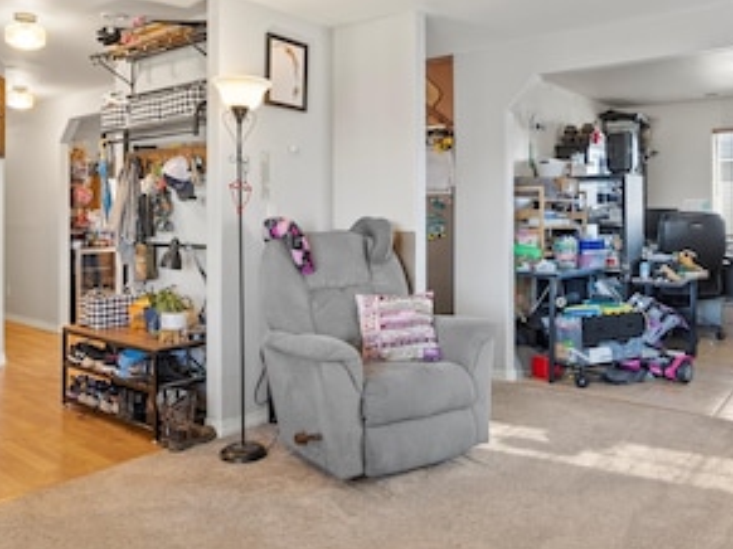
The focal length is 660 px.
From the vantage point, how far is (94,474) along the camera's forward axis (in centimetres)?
312

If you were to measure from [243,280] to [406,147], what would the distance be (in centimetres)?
126

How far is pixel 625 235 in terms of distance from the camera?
6266mm

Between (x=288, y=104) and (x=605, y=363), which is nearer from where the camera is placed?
(x=288, y=104)

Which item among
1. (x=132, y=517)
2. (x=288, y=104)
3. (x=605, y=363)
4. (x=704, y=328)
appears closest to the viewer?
(x=132, y=517)

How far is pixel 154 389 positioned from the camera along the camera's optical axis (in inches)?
141

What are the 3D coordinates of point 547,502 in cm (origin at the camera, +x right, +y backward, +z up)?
(74, -285, -91)

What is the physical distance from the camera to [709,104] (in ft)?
22.2

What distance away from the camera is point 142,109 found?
4.02 meters

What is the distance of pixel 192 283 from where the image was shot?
13.5 feet

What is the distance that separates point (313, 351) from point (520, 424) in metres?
1.52

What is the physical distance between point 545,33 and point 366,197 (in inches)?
67.7

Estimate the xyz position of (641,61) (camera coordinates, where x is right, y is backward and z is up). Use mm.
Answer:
(1761, -4197, 1385)

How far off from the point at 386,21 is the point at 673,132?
433 centimetres

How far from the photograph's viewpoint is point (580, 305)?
4.93 meters

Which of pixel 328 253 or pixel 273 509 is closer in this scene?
pixel 273 509

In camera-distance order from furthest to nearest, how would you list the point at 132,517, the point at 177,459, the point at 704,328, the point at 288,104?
the point at 704,328 > the point at 288,104 > the point at 177,459 > the point at 132,517

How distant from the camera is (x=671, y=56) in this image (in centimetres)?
409

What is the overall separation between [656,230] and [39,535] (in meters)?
6.21

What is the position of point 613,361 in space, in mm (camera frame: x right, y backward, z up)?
(1706, -4744, -573)

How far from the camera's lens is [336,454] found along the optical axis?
2922 mm

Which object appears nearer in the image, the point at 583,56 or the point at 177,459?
the point at 177,459

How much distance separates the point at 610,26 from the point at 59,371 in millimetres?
4604
